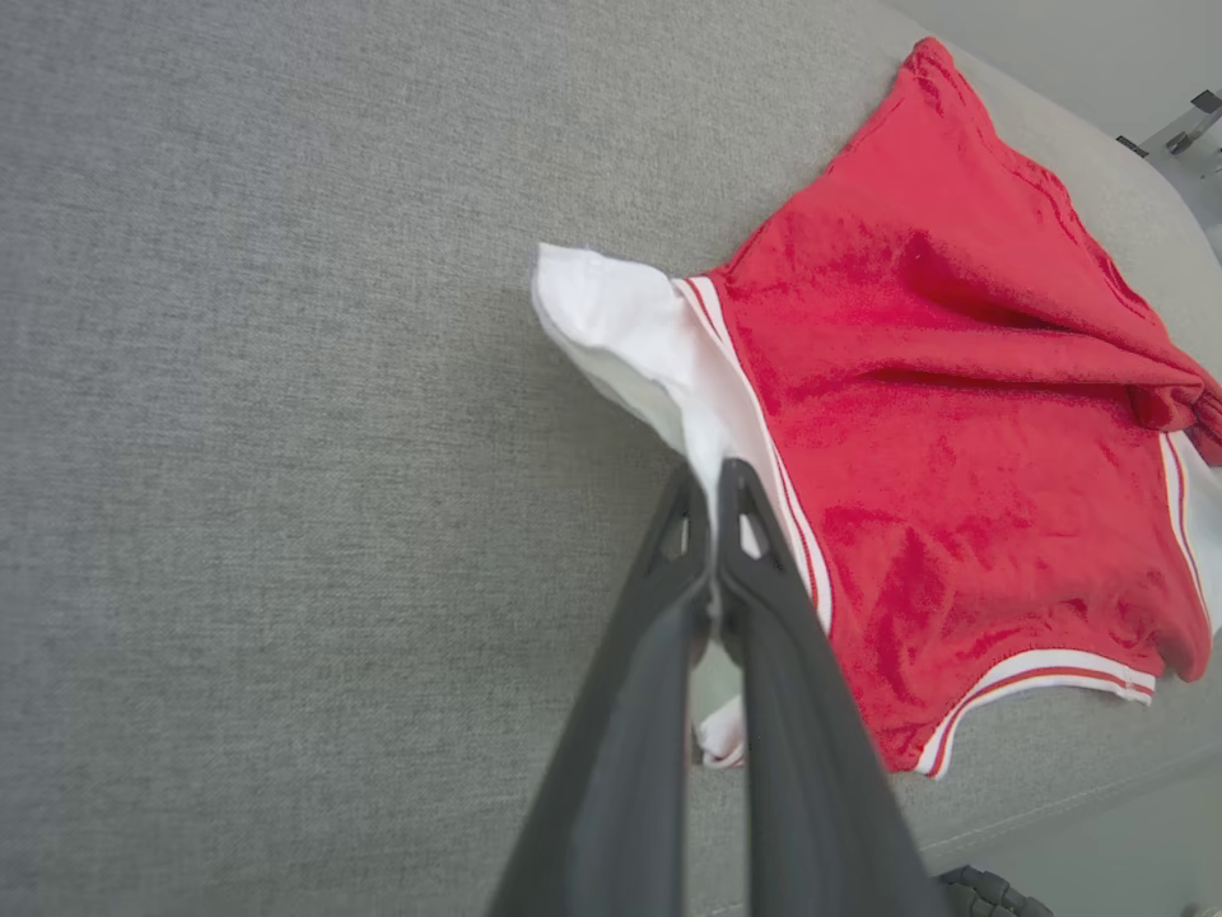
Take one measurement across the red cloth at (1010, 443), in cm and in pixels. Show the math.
Actual size ~ 28.9 cm
Edges: (876, 111), (1105, 677)
Size in pixels = sqrt((1105 - 876)**2 + (677 - 111)**2) = 611 px
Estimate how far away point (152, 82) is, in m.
0.162
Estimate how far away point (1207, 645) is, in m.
0.300
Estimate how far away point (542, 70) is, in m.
0.226
